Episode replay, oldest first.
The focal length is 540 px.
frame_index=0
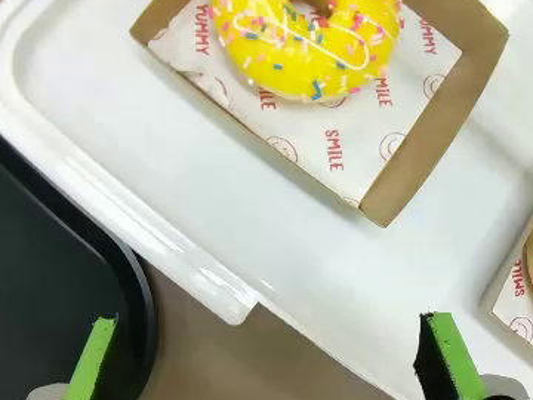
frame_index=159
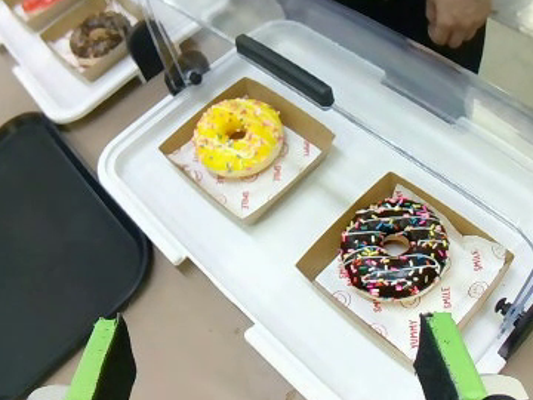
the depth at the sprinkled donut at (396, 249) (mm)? 443 mm
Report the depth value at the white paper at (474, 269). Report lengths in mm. 433 mm
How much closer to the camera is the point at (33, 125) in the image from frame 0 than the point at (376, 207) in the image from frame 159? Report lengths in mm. 238 mm
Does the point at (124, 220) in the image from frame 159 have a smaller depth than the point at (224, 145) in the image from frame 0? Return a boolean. false
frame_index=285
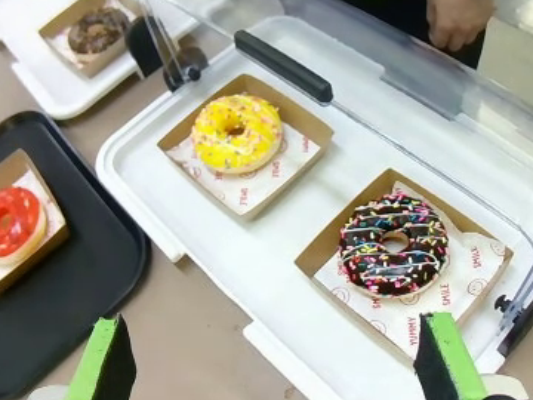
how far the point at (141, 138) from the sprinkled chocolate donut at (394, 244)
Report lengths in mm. 315 mm
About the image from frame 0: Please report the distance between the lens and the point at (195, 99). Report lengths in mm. 249 mm
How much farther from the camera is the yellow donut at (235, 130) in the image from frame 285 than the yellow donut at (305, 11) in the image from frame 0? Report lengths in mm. 313 mm
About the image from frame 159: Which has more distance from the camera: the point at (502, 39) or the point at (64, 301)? the point at (502, 39)
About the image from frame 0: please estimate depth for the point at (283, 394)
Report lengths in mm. 251 mm
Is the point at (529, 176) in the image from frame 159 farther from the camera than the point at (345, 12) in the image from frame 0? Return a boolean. true
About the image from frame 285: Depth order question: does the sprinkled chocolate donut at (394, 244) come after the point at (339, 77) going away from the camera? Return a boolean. false
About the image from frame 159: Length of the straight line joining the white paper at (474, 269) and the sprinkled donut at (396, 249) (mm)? 71 mm
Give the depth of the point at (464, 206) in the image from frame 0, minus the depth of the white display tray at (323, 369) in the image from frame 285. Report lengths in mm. -164 mm
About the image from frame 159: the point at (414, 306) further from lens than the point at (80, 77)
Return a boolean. false
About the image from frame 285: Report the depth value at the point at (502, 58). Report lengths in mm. 1602 mm
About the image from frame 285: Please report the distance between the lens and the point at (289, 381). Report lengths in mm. 442 mm
